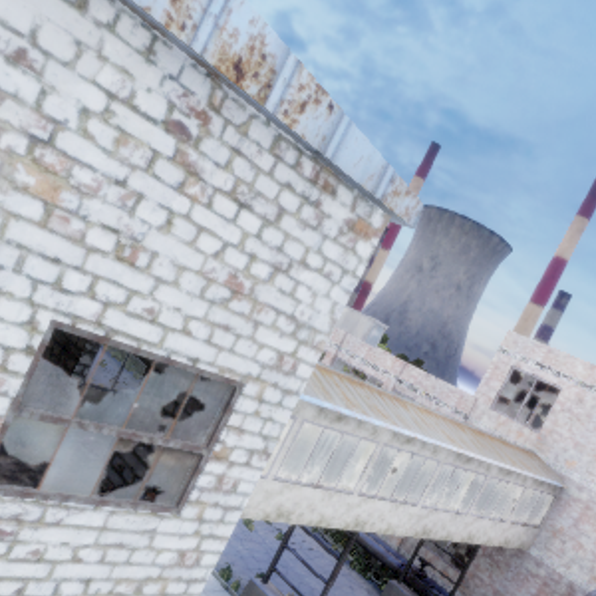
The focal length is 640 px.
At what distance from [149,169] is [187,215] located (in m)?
0.68

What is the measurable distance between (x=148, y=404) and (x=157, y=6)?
282 inches

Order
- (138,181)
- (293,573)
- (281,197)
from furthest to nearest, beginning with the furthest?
(293,573) > (281,197) > (138,181)

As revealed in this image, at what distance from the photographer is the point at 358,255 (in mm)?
9501

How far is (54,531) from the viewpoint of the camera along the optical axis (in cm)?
768

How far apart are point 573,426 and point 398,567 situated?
941cm

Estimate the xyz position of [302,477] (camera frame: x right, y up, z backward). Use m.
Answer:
(0.18, -5.42, -18.36)

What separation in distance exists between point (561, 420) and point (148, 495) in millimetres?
20396

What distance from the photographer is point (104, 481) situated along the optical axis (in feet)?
38.0

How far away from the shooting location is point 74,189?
22.1 feet

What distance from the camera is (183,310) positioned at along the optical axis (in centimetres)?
792

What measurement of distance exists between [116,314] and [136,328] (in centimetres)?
31

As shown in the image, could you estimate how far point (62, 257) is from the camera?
6836mm

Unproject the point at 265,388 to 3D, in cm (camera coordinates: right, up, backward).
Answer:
(-45, -136, -914)

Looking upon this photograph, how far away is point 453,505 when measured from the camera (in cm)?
2511

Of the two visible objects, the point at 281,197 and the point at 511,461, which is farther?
the point at 511,461

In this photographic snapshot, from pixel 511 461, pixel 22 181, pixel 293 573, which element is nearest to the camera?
pixel 22 181

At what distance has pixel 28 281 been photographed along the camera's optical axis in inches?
264

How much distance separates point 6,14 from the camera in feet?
19.6

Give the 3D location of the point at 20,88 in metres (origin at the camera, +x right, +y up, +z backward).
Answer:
(-2.48, 1.84, -6.20)

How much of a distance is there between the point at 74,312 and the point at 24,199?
1.28m

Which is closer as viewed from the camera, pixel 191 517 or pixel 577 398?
pixel 191 517

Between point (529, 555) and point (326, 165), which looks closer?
point (326, 165)
